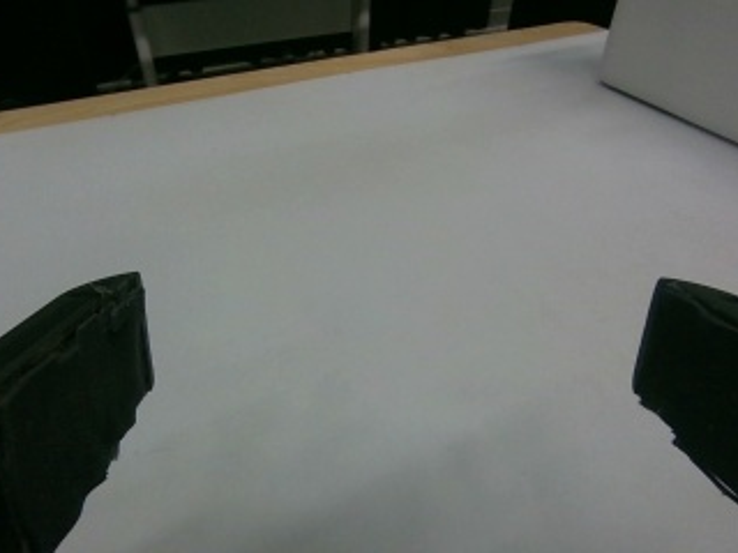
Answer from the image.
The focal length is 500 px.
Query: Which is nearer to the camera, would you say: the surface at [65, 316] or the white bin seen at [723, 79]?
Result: The surface at [65, 316].
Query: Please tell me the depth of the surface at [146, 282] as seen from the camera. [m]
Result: Approximately 0.233 meters.
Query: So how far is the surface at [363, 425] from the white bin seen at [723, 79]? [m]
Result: Approximately 0.354 meters.
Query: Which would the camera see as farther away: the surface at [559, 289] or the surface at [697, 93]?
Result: The surface at [697, 93].
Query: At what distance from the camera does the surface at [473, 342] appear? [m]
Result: Approximately 0.215 meters.
